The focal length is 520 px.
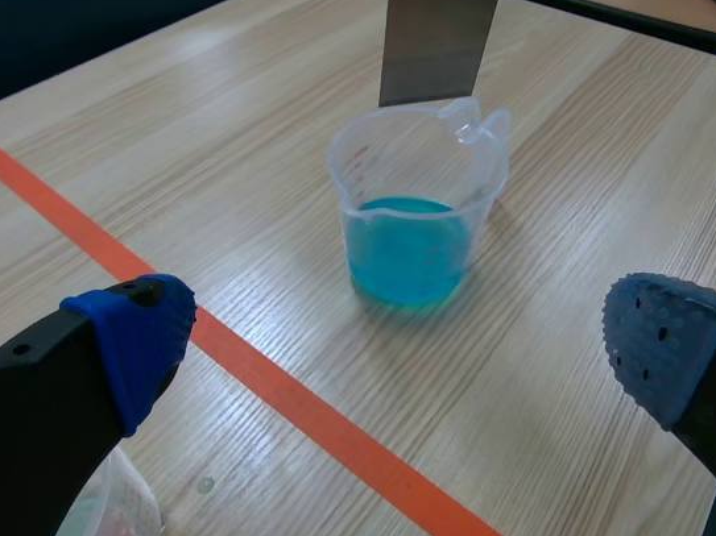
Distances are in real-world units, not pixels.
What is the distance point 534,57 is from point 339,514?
0.464 meters

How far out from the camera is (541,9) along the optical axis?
0.583 meters

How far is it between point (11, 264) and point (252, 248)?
0.158 meters

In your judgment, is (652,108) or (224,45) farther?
(224,45)

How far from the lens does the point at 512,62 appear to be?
50.6 cm

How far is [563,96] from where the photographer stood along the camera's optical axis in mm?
466

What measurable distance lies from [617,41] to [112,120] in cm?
50.1

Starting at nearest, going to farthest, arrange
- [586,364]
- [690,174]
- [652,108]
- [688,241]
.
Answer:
[586,364] → [688,241] → [690,174] → [652,108]

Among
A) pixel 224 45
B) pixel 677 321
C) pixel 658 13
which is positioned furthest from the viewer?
pixel 658 13

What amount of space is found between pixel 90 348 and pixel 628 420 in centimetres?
26.6

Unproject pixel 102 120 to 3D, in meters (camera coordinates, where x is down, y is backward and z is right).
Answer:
(-0.127, -0.445, -0.220)

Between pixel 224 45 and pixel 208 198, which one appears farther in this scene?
pixel 224 45

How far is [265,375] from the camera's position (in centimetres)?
28.3

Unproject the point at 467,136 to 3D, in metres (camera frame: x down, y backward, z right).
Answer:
(-0.076, -0.298, 0.063)

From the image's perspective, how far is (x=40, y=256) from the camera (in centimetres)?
34.2

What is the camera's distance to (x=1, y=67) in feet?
1.601

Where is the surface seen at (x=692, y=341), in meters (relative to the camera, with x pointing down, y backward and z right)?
(0.012, -0.085, 0.056)

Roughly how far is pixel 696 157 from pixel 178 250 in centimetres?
40.1

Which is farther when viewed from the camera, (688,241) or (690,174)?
(690,174)

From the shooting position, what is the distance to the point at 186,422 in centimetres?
26.5

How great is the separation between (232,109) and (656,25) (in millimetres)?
462

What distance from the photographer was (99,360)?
85mm

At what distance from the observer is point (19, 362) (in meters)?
0.072
